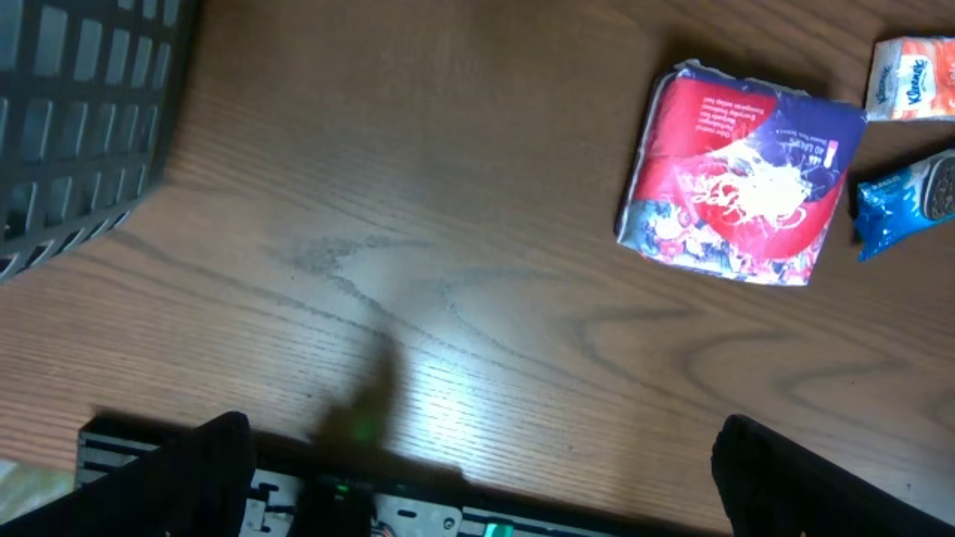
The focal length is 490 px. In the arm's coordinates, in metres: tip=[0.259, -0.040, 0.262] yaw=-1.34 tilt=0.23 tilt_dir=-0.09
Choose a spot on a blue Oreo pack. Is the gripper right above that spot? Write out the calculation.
Blue Oreo pack: pixel (906, 202)
Where the gripper would land: (451, 228)
Offset right in the picture: about 0.330 m
Offset up in the picture: about 0.026 m
Picture right, in the arm's axes = (cos(yaw), sin(yaw)) = (cos(-1.34), sin(-1.34)) = (0.229, -0.973)
Picture up, in the arm's axes = (-sin(yaw), cos(yaw)) = (0.973, 0.229)
Move = offset right * picture right + offset up * picture up = 0.330 * (0.229, -0.973) + 0.026 * (0.973, 0.229) = (0.101, -0.315) m
Target = tip + move = (0.259, -0.040) + (0.101, -0.315) = (0.360, -0.355) m
Distance to move = sqrt(0.101^2 + (-0.315)^2) = 0.331 m
Lined up (within 0.02 m)? 0.331 >= 0.02, so no
